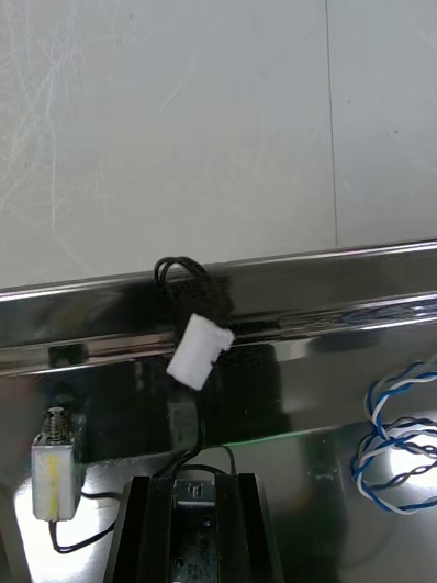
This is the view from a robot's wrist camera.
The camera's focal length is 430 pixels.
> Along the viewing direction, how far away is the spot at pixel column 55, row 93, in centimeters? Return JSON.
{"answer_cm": 10.4}
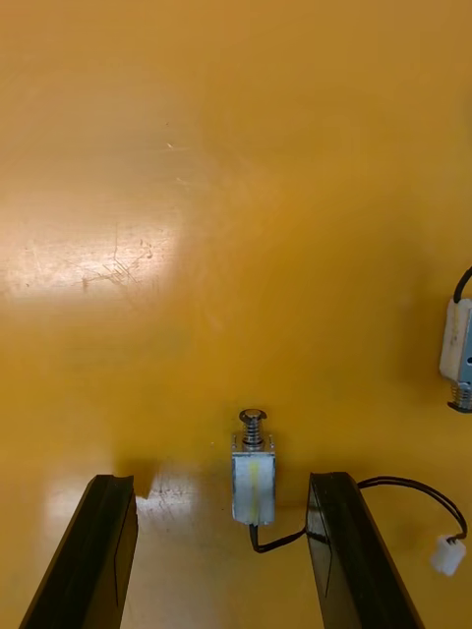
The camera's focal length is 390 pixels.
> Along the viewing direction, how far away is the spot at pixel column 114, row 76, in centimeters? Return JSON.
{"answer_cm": 9.3}
